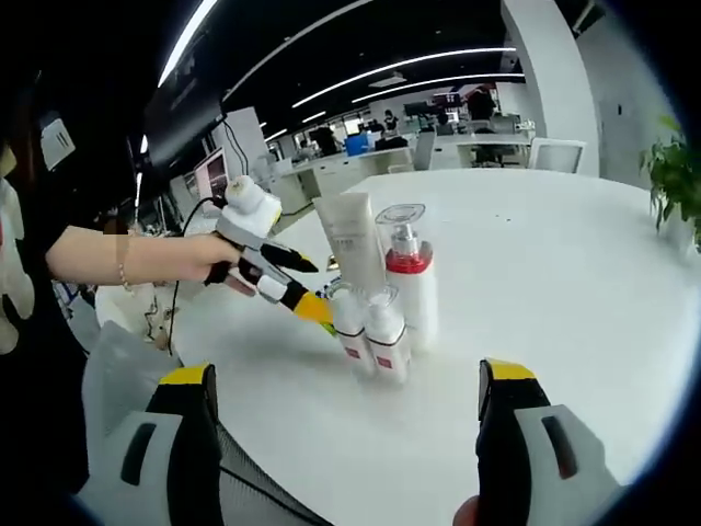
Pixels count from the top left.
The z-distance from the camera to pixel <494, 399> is 6 centimeters.
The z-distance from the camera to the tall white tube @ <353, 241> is 21 centimeters.
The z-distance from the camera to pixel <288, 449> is 18 centimeters.
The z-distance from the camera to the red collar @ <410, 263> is 19 centimeters.
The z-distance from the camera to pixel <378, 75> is 395 centimeters.
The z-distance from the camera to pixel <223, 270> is 28 centimeters.
